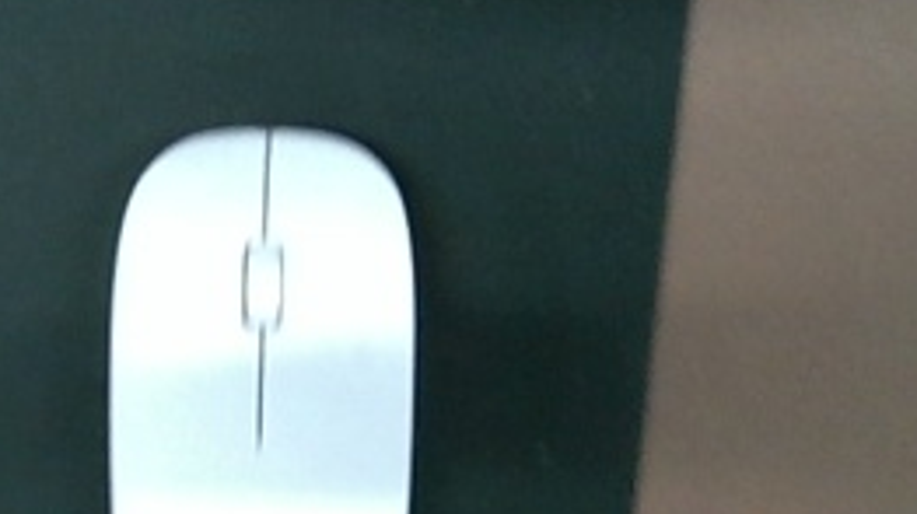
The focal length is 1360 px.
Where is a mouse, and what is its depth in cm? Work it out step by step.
Position in the image: (267, 288)
Opposite edges: (110, 403), (414, 403)
Apparent span = 414 - 110 = 304 px
True span ≈ 5.9 cm
Distance from the camera = focal length × true span / apparent span = 1360 × 5.9 / 304 = 26.4 cm
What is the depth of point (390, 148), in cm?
27.3
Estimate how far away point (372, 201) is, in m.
0.259
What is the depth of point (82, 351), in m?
0.285
